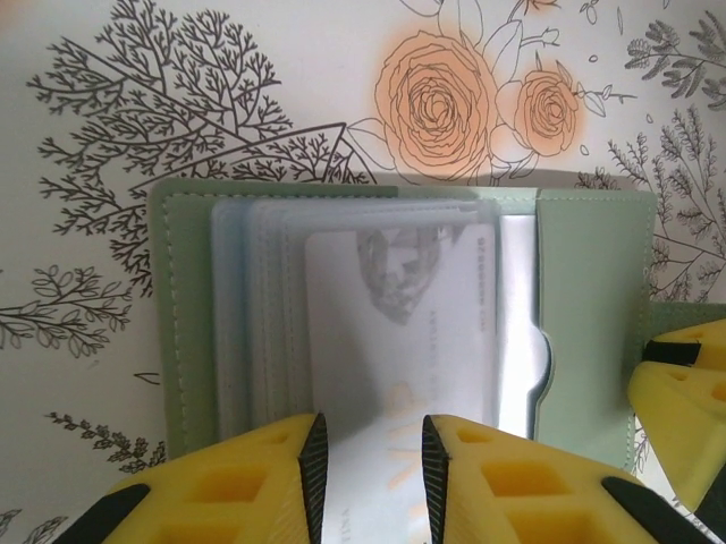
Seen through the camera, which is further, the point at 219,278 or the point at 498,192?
the point at 498,192

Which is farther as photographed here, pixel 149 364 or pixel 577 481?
pixel 149 364

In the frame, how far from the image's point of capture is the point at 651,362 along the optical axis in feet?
0.476

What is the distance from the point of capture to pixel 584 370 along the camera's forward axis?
143 millimetres

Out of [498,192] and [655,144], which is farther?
[655,144]

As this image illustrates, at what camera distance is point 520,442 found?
7.4 cm

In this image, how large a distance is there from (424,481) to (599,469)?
0.047 meters

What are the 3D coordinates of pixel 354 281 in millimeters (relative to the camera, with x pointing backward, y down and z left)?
(-99, 2, 3)

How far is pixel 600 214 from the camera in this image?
0.143 m

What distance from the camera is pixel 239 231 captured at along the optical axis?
3.77 inches

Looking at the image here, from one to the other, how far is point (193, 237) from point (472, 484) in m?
0.071

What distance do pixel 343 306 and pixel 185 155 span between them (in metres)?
0.046

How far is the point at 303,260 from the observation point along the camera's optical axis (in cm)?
9.6

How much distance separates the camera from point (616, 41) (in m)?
0.149

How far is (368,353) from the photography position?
0.336 feet

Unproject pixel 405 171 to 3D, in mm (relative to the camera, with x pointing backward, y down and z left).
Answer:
(-116, -26, -10)

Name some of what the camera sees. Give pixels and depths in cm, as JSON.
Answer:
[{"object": "white credit card", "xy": [397, 329], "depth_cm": 10.5}]

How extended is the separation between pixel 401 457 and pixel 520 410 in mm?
44
